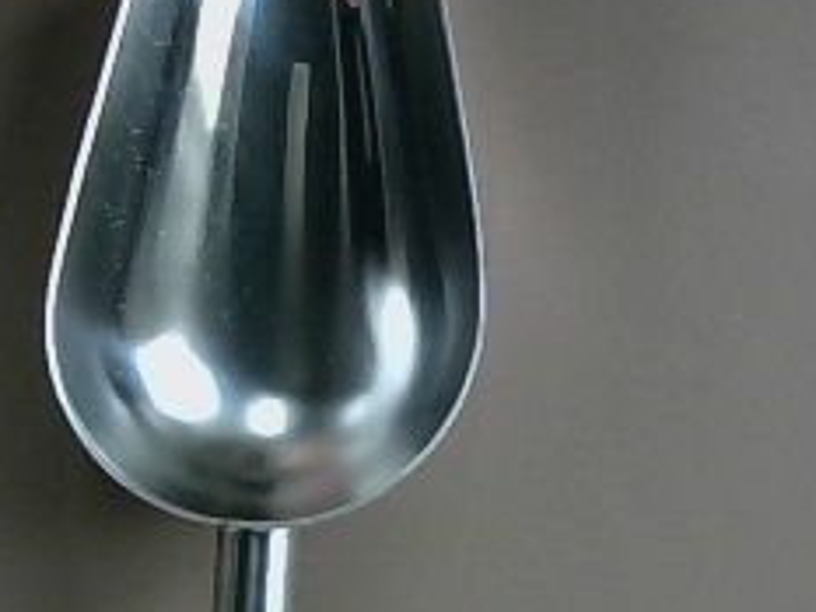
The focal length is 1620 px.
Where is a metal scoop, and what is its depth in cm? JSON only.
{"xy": [264, 316], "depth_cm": 38.0}
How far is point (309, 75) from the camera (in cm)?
38.2
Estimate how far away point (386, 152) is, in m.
0.37
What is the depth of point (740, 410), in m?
0.39
